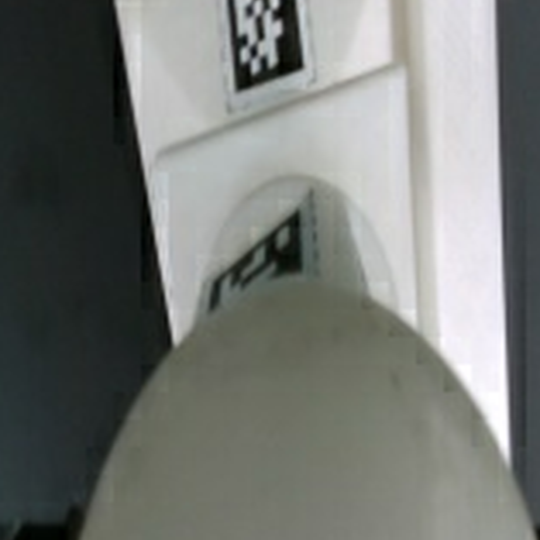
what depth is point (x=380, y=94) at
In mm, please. About 162 mm.
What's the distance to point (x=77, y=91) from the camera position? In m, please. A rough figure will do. I'd say 0.18 m.
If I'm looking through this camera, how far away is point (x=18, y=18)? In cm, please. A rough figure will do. Roughly 17 cm from the viewpoint.
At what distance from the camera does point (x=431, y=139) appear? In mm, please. The camera is 159 mm from point (x=431, y=139).
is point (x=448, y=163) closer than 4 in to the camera No.
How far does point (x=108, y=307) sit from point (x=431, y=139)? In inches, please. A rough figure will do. Close to 4 in.
